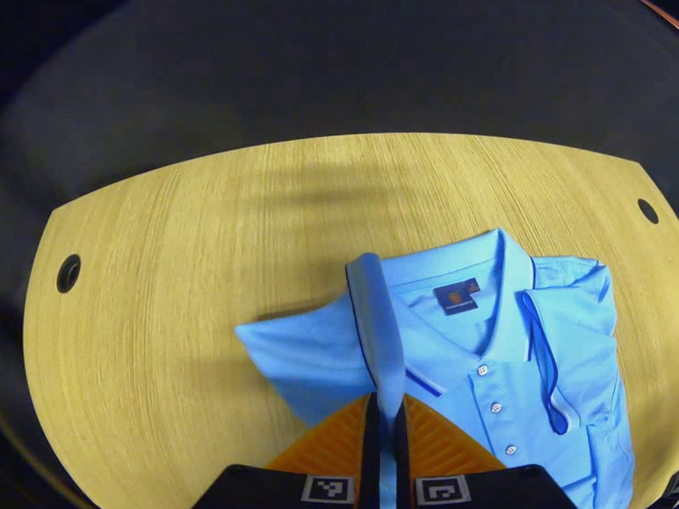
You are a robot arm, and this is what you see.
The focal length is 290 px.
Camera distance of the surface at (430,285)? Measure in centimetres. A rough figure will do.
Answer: 22 cm.
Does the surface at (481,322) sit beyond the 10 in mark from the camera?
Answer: No.
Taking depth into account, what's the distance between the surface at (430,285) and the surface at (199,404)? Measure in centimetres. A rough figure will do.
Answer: 22 cm.
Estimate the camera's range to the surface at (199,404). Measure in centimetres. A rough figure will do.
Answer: 18 cm.
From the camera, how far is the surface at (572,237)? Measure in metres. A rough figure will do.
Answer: 0.24 m.
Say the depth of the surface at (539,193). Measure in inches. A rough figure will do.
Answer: 11 in.
